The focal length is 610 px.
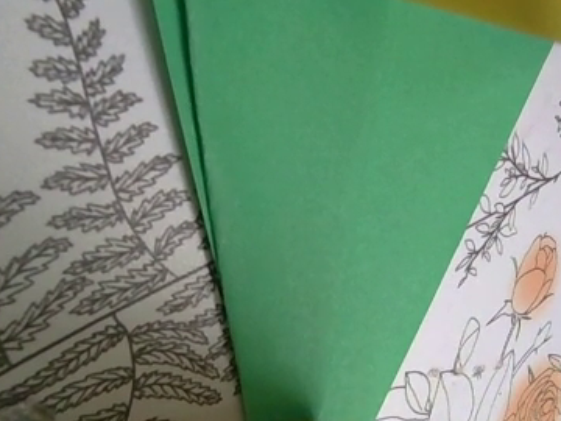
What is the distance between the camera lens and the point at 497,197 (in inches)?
4.58

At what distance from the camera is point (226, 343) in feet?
0.269

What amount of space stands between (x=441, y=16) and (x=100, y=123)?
0.192 ft

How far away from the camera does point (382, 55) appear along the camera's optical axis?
0.297 feet

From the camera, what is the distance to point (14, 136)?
62 mm

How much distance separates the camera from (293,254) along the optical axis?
0.086 m

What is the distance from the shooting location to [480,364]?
0.123 meters

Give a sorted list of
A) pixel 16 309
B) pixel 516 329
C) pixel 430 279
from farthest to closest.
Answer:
pixel 516 329
pixel 430 279
pixel 16 309

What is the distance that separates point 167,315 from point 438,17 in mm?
62

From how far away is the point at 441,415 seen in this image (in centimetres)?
11.7

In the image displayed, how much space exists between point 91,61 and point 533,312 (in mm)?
109

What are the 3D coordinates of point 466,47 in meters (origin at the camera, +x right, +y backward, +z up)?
(0.032, -0.102, 0.027)

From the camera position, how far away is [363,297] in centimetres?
9.6

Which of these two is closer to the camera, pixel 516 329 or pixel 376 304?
pixel 376 304

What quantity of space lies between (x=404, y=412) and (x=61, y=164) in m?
0.076

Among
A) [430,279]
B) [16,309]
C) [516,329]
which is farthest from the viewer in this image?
[516,329]

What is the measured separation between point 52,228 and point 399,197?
5.5cm

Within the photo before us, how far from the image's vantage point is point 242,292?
0.267ft

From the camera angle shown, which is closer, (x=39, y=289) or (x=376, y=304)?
(x=39, y=289)

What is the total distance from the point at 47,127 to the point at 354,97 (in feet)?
0.142

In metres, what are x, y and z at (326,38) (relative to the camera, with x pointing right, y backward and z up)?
(0.006, -0.083, 0.023)

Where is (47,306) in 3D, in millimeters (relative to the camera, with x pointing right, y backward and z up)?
(-25, -66, -10)
